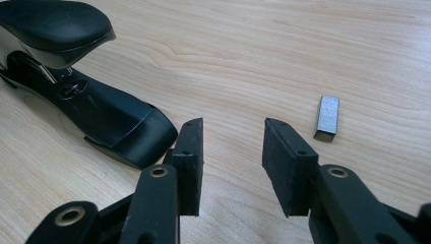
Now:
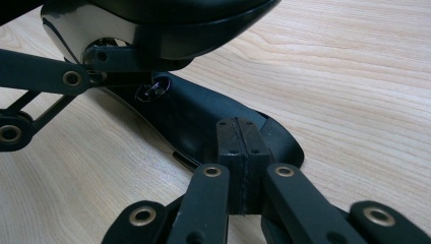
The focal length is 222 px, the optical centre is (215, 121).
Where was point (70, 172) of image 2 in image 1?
out of view
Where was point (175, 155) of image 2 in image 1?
[86, 139]
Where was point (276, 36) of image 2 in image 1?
[182, 48]
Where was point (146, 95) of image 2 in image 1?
[66, 94]
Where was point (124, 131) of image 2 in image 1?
[47, 124]
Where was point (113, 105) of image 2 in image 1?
[39, 104]
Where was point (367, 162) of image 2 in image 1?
[218, 135]
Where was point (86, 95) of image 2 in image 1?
[14, 96]
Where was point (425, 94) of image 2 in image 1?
[265, 90]
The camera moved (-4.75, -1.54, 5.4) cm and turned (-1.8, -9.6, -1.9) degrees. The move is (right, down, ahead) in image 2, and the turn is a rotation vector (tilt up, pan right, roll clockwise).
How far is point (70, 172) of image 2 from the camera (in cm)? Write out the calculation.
Same point in image 1: out of view, so can't triangulate
Depth: about 14.7 cm
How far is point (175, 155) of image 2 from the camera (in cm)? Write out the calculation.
Same point in image 1: (86, 139)
Lens distortion: small
With the camera's turn undone = (86, 139) rotated by (1.8, 9.6, 1.9) degrees = (132, 128)
Parallax in x = 132 - 175 = -43 px
Pixels from centre = 132 - 215 = -83 px
Depth = (focal length * move right - pixels from centre * move ahead) / parallax = (222 * (-4.75) - (-83) * 5.4) / (-43) = (-1054.5 - (-448.2)) / (-43) = -606.3 / (-43) = 14.1 cm
